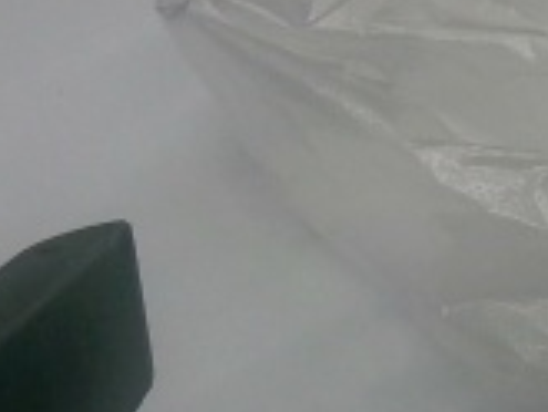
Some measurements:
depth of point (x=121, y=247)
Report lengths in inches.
About 3.8 in
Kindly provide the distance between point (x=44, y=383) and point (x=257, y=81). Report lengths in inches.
About 3.5 in
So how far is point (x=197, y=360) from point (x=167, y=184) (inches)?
About 2.6 in
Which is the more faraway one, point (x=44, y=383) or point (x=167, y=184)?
Point (x=167, y=184)
